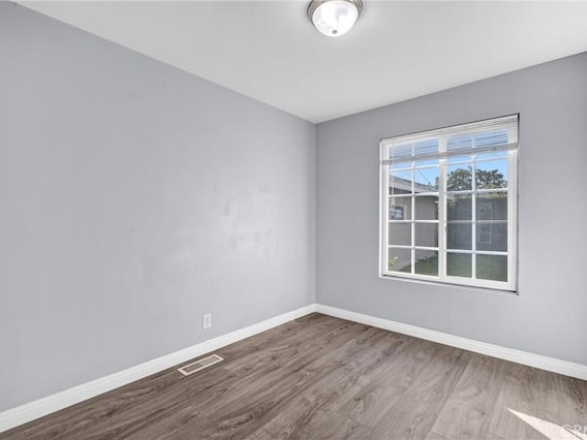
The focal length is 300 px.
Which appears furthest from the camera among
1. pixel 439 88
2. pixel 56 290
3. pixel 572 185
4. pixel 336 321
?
pixel 336 321

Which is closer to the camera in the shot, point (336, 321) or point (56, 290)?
point (56, 290)

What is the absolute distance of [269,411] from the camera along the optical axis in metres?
2.04

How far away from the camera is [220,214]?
3.07 meters

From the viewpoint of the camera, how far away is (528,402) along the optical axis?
2.09m

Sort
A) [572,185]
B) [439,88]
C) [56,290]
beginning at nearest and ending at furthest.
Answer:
[56,290] → [572,185] → [439,88]

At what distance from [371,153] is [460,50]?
4.82 ft

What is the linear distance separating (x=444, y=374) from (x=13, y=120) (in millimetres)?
3586

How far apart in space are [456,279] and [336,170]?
6.27 ft

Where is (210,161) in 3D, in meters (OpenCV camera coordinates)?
(-0.81, -0.57, 2.97)

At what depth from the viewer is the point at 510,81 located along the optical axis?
273cm

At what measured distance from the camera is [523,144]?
266 centimetres

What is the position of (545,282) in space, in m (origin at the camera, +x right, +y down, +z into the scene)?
(2.14, 0.53, 2.56)

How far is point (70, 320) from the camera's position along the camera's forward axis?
2110mm

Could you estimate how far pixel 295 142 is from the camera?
3.93 metres

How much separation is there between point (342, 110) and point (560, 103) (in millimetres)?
2062

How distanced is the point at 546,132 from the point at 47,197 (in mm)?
3860

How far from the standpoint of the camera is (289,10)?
197 centimetres

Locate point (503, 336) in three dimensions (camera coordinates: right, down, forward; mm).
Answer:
(1919, 1061, 2746)

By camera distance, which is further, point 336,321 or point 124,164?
point 336,321

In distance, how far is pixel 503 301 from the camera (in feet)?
9.02

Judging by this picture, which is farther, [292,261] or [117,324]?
[292,261]

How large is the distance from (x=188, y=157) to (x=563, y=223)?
327 centimetres
